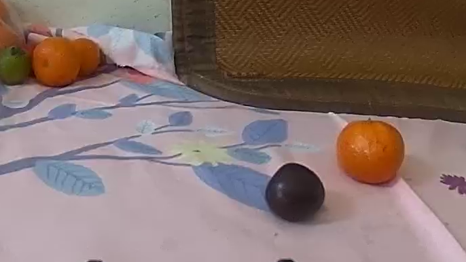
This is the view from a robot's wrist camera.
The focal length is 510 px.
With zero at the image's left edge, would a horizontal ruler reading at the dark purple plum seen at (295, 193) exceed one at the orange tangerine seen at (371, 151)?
No
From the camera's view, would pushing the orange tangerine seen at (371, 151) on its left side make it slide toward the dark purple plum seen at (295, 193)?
No
